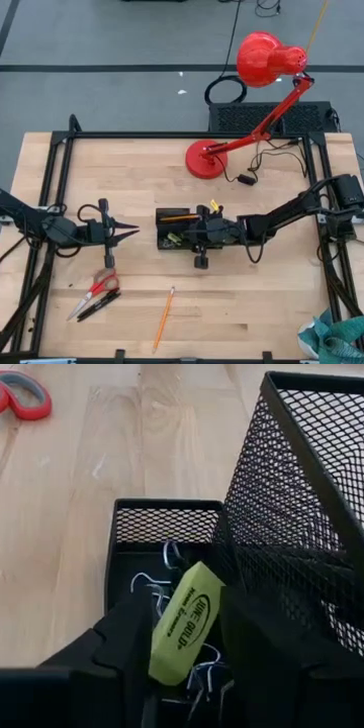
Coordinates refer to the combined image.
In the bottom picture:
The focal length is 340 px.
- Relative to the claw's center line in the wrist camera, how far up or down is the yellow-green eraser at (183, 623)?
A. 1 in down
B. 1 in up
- A. 1 in down
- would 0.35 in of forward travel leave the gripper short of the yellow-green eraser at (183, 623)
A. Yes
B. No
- A. Yes
